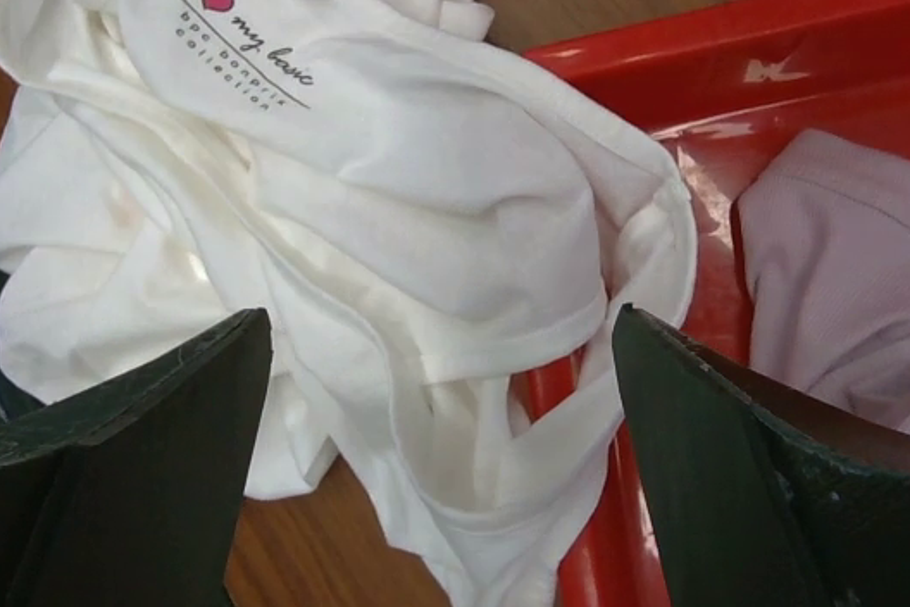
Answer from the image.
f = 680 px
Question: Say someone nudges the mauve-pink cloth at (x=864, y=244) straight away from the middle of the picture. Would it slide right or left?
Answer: right

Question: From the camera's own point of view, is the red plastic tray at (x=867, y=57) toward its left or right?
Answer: right

